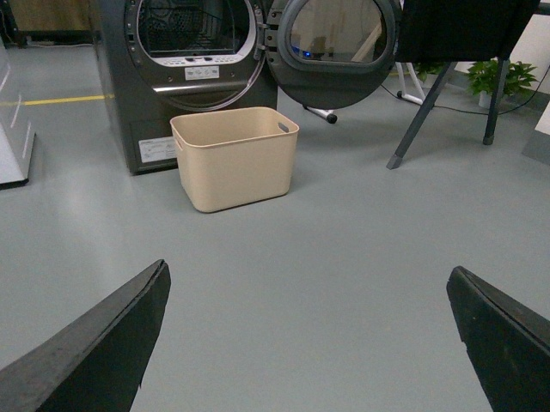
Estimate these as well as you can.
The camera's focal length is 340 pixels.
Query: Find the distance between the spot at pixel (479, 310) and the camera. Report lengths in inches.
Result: About 3.4 inches
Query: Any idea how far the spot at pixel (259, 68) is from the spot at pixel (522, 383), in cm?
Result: About 129.6 centimetres
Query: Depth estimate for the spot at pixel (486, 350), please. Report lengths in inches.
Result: About 3.3 inches
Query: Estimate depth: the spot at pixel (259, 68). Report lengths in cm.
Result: About 124.0 centimetres
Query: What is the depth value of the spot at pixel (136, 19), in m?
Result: About 1.019 metres
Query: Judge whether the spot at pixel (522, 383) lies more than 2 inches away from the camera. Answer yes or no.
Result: Yes
